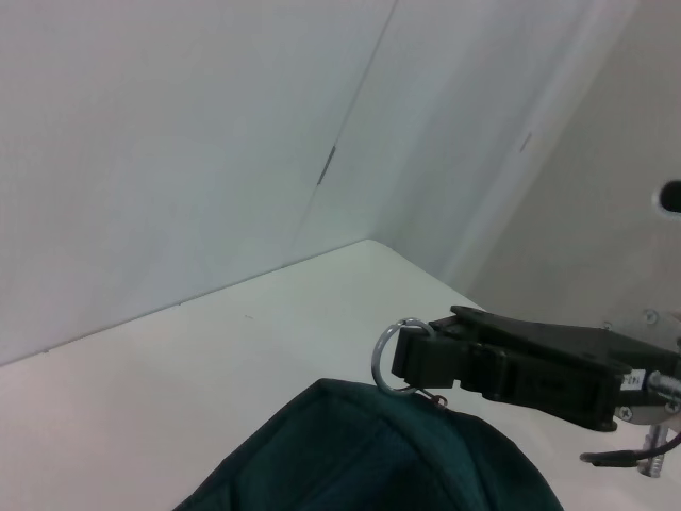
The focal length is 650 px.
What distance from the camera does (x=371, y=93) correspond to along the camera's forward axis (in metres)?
0.623

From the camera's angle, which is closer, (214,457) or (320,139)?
(214,457)

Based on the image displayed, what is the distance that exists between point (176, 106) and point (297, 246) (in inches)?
11.67

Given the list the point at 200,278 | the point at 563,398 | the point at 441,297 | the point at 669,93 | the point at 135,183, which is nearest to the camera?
the point at 563,398

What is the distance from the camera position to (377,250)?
2.779 feet

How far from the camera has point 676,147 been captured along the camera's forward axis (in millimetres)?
1476

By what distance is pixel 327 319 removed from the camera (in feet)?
2.122

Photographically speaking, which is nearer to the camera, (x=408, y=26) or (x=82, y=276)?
(x=82, y=276)

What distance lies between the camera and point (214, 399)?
486 millimetres

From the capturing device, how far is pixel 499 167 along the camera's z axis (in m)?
1.222

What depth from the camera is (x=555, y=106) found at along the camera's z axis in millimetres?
1306

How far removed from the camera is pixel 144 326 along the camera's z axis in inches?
20.48

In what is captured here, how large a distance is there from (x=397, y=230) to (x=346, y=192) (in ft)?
0.813

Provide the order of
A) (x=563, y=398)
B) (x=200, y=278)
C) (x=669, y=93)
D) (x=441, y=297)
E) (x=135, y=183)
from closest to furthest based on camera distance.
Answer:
(x=563, y=398) → (x=135, y=183) → (x=200, y=278) → (x=441, y=297) → (x=669, y=93)

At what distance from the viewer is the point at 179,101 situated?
0.414 metres

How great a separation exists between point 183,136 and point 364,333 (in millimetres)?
300

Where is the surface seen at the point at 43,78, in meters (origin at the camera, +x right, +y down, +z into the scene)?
(-0.144, -0.090, 0.326)

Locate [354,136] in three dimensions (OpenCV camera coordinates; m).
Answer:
(0.021, -0.122, 0.648)

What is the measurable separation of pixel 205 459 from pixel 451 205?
76.5 cm

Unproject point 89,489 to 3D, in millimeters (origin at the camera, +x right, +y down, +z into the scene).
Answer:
(-142, 135, 381)

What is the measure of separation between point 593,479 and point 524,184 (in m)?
1.015

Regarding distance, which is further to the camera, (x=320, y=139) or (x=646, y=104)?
(x=646, y=104)

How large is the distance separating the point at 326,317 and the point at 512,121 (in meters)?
0.620
